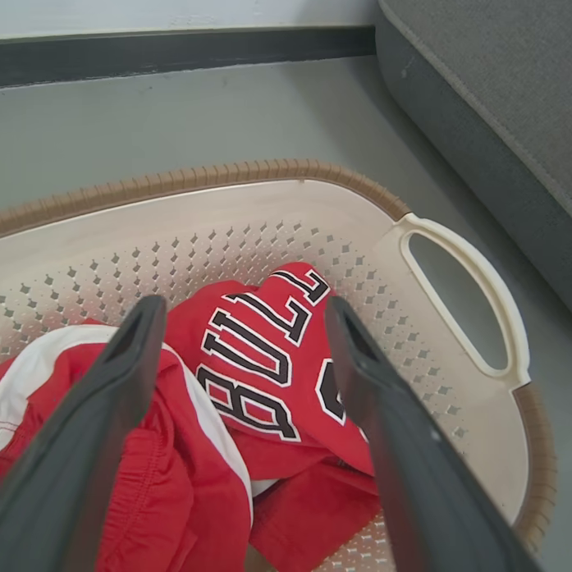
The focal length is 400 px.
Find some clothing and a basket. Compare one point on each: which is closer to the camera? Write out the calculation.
Clothing: at (244, 331), depth: about 23.7 cm
Basket: at (44, 265), depth: about 20.2 cm
Comparison: 20.2 < 23.7
Answer: basket
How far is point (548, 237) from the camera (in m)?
0.374
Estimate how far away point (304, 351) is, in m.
0.246
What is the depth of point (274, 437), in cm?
22.5
